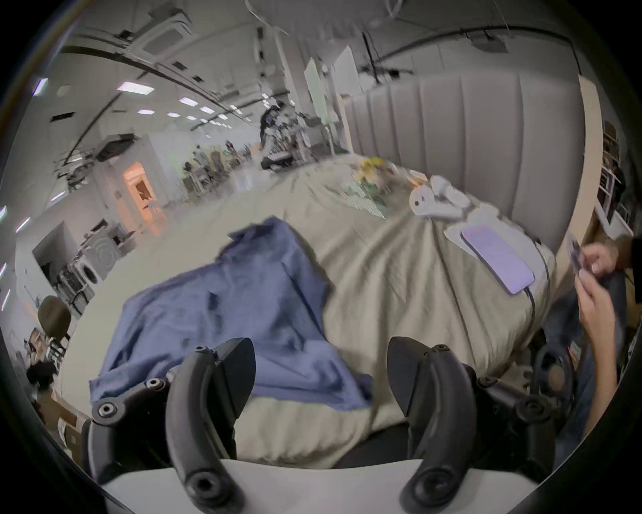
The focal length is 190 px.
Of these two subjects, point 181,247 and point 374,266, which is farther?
point 181,247

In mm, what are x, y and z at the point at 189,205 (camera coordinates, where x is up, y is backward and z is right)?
(1385, -4164, -3524)

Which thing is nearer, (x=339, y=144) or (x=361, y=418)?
(x=361, y=418)

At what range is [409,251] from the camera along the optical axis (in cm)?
31.6

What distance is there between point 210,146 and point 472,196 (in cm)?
746.3

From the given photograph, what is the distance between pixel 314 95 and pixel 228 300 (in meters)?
4.602

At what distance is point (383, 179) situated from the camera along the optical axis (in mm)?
498

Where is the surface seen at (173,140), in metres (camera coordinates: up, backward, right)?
(4.095, -4.460, -5.191)

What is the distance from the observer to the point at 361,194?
1.639ft

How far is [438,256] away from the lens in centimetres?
28.4

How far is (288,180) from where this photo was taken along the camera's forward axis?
0.868 metres

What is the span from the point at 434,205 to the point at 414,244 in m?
0.124

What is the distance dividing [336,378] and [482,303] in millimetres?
222

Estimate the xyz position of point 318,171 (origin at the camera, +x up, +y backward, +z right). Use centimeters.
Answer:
(41.7, -86.6, -1.2)

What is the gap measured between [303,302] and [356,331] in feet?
0.293

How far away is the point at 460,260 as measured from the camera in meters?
0.267

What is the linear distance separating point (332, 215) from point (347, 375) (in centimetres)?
38.7

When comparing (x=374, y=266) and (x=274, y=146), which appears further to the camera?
(x=274, y=146)

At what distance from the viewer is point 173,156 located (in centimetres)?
472.0

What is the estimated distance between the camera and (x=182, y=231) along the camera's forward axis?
770 millimetres

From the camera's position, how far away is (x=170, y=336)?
0.279 m

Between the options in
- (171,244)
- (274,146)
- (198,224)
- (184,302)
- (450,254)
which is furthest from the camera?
(274,146)

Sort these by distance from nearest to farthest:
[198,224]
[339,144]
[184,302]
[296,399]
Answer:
[296,399], [184,302], [198,224], [339,144]
